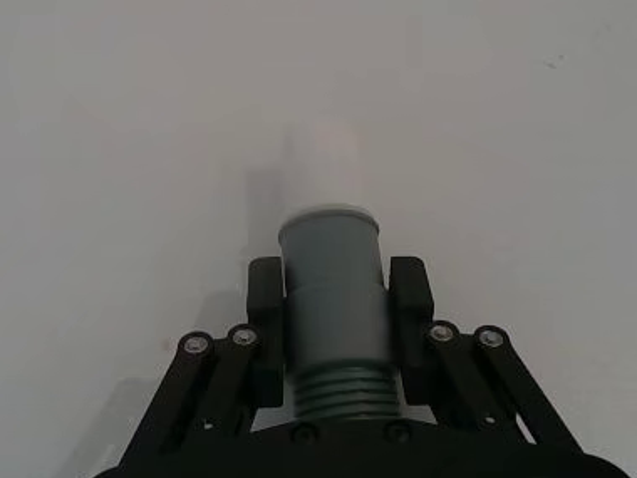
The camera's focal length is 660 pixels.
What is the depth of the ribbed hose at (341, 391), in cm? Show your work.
True span ~ 2.1 cm
Edge pixels: (295, 394), (395, 389)
Span in the image = sqrt((395 - 295)**2 + (394 - 389)**2) = 100 px
Depth = focal length * true span / span in the image = 660 * 2.1 / 100 = 13.9 cm
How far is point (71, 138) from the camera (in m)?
0.21
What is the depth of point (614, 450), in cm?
15.1
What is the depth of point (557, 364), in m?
0.16
